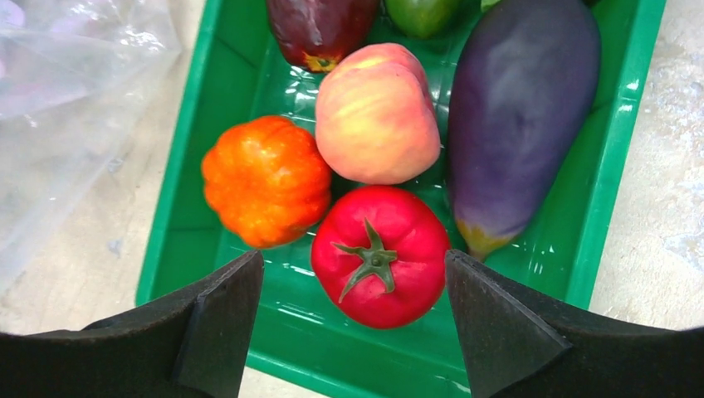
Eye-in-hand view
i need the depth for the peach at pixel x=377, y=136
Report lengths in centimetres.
The distance between the lens and the peach at pixel x=377, y=136 is 18.1cm.
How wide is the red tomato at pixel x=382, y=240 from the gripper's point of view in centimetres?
Edge to edge, the red tomato at pixel x=382, y=240 spans 7.5cm.
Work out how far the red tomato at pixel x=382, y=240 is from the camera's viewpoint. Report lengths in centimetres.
Relative to the camera, the red tomato at pixel x=382, y=240 sits at a depth of 18.7cm.
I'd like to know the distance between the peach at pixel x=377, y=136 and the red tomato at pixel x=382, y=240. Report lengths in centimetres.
The real-world distance between the peach at pixel x=377, y=136 and the red tomato at pixel x=382, y=240 is approximately 5.3cm.
